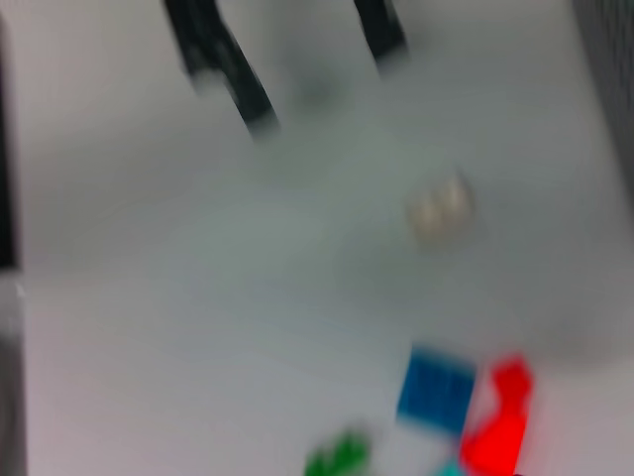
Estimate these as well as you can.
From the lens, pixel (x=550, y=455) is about 28.3 centimetres away.
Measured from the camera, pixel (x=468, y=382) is 29.1 centimetres away.
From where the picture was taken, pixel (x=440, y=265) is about 30.9 centimetres away.
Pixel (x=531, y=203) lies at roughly 31.3 centimetres from the camera.
